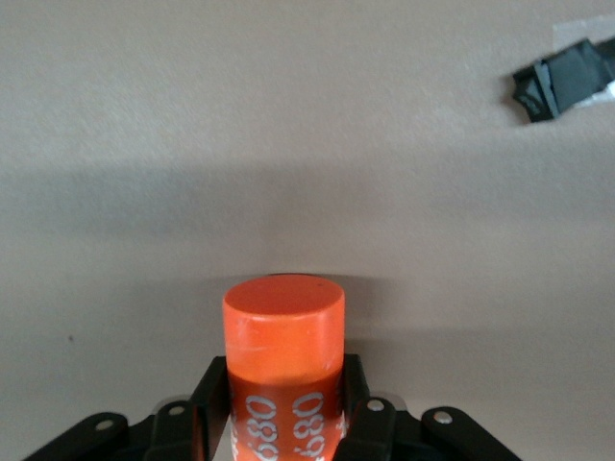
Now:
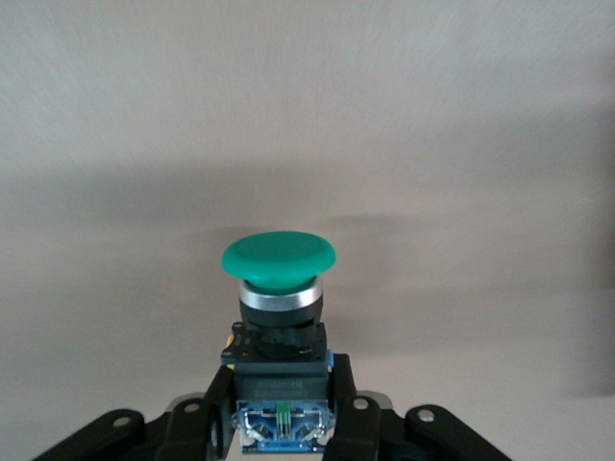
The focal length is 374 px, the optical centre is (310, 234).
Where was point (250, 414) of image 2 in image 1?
moved
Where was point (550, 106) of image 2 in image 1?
out of view
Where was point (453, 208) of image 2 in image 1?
out of view
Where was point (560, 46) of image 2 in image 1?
out of view
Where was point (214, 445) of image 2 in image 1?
on the gripper
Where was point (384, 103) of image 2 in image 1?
out of view
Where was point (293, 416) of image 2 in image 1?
out of view
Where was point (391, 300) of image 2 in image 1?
out of view
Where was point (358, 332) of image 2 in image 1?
out of view
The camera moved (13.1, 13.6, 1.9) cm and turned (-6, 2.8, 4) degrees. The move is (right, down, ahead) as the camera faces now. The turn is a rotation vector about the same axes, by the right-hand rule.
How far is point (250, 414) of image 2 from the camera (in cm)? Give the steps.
Same point in image 1: it moved, so can't triangulate
Depth by eye: about 13.3 cm
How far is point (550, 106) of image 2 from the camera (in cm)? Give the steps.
Same point in image 1: out of view, so can't triangulate
Depth by eye: about 16.7 cm
